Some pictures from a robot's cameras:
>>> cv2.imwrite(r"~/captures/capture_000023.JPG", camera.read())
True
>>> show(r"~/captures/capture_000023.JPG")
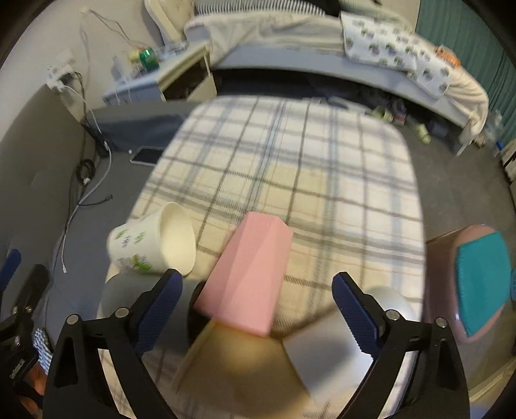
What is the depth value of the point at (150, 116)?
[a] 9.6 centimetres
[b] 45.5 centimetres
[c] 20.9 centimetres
[b]

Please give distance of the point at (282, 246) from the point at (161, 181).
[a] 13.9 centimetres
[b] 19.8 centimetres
[b]

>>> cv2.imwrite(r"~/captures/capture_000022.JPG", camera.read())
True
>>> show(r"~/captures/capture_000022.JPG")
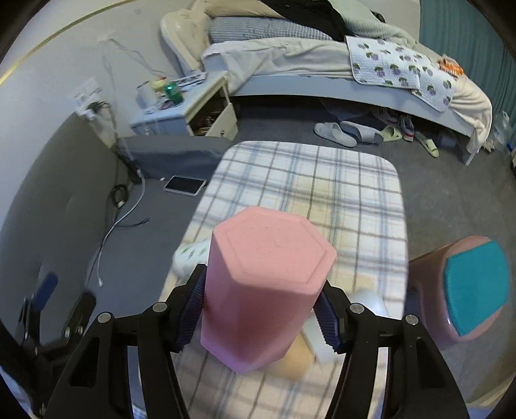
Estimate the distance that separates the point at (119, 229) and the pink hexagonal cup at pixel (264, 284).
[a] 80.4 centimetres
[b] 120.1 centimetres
[a]

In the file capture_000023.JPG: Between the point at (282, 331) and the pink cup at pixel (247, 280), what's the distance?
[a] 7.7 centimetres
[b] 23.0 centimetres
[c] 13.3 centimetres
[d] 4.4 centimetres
[a]

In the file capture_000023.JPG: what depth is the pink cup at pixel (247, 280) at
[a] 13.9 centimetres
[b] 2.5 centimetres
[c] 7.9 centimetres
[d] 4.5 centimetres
[a]

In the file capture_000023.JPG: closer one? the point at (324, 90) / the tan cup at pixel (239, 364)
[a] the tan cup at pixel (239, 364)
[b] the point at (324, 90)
[a]

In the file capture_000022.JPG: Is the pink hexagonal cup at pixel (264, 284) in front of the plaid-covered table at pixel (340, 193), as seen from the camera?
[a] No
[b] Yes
[b]

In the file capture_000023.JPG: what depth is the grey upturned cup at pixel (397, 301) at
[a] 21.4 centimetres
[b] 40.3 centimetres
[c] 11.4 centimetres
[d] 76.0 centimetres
[c]

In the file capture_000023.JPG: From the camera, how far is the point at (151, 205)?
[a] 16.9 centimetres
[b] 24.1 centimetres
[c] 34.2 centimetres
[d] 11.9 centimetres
[b]

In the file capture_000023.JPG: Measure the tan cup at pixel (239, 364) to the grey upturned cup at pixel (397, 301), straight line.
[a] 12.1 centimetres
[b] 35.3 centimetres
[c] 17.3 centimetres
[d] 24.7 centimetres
[a]

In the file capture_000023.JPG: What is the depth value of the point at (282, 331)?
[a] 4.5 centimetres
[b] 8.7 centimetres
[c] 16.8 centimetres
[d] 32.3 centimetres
[c]

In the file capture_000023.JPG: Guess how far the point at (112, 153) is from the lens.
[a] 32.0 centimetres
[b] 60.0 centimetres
[b]

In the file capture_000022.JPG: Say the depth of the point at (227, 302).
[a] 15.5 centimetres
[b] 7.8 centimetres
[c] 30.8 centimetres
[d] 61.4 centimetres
[b]

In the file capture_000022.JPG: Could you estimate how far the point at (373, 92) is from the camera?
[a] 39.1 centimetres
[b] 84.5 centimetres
[b]

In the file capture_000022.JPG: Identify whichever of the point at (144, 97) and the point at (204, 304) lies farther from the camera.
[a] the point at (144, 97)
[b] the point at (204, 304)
[a]

